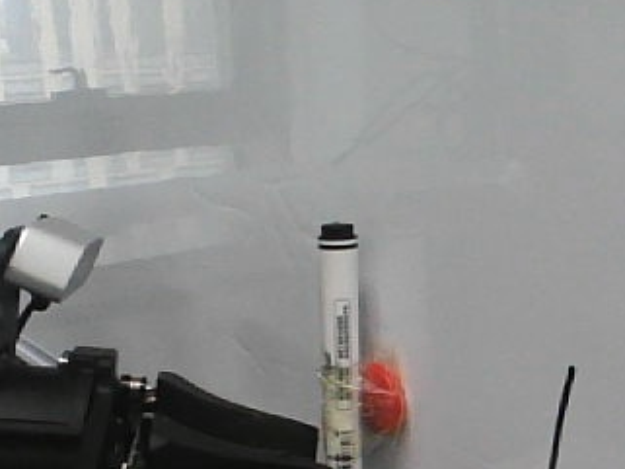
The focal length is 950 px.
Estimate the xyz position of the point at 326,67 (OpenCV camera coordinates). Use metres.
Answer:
(0.006, -0.067, 0.386)

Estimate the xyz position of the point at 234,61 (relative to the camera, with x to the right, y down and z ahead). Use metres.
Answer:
(-0.036, -0.079, 0.445)

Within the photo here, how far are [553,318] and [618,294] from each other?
27 millimetres

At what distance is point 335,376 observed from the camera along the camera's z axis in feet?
1.229

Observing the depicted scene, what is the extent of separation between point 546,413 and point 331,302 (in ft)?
0.308

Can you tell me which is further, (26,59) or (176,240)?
(26,59)

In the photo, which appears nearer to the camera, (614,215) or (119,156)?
(614,215)

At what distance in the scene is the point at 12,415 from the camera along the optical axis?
0.343m

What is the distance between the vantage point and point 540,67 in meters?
0.292

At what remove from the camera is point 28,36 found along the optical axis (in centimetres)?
66.6

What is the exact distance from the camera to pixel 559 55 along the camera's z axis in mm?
285

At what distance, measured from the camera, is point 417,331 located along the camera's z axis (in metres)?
0.359

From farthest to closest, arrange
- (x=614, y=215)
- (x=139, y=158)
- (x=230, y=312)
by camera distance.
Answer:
(x=139, y=158) > (x=230, y=312) > (x=614, y=215)

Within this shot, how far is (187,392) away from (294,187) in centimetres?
10.2

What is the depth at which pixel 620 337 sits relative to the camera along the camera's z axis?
28.1 cm

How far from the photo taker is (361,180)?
0.376 metres

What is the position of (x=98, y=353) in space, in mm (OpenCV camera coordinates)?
(-83, 46, 370)

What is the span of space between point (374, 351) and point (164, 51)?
0.213 metres

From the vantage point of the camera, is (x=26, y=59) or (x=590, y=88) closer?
(x=590, y=88)

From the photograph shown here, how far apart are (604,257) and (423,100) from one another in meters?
0.092

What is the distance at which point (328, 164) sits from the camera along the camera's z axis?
39.4 centimetres

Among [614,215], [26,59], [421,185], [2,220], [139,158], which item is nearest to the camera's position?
[614,215]

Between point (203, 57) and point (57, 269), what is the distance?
0.524ft
